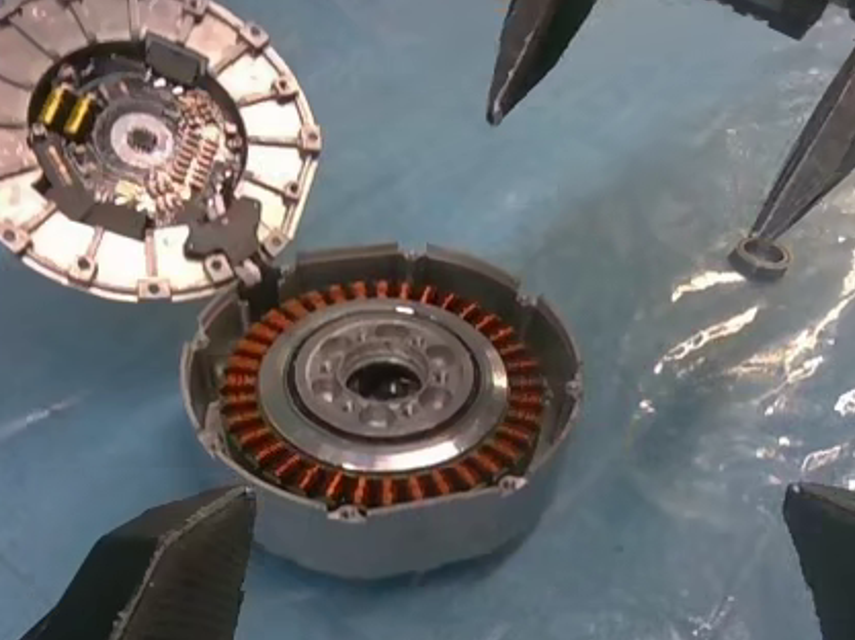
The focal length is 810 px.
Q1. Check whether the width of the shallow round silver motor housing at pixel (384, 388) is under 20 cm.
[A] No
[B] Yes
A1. B

